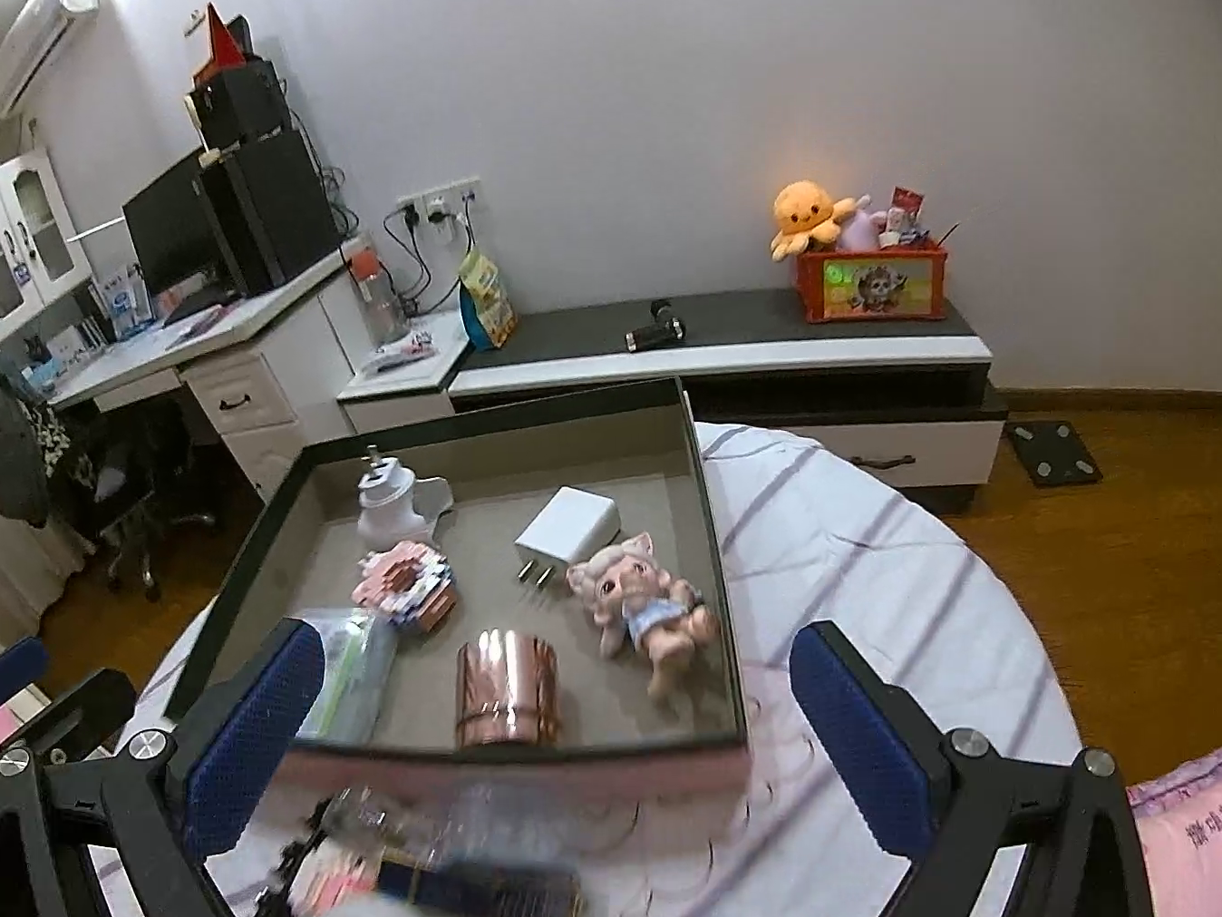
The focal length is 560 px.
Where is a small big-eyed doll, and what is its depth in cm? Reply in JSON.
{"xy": [632, 597], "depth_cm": 24.1}
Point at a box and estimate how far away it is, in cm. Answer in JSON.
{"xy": [893, 281], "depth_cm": 96.3}
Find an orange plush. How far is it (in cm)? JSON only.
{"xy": [808, 220], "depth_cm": 97.6}
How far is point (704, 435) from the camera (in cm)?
38.0
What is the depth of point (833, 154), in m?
1.010
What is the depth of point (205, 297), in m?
1.419
